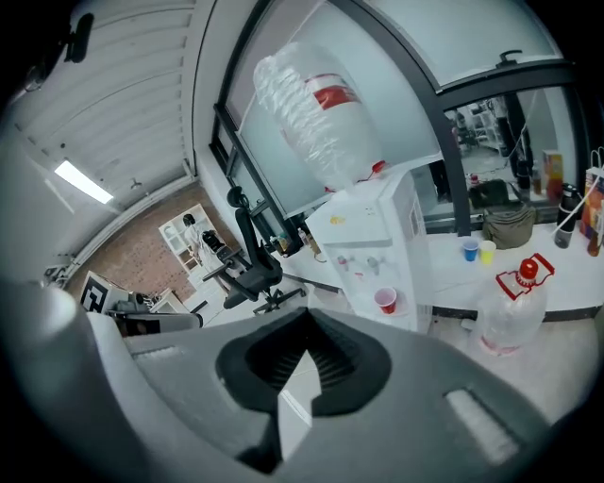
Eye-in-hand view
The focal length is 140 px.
1. Locate the red cup with one point. If something is missing from the image, reply "can't see it".
column 385, row 300
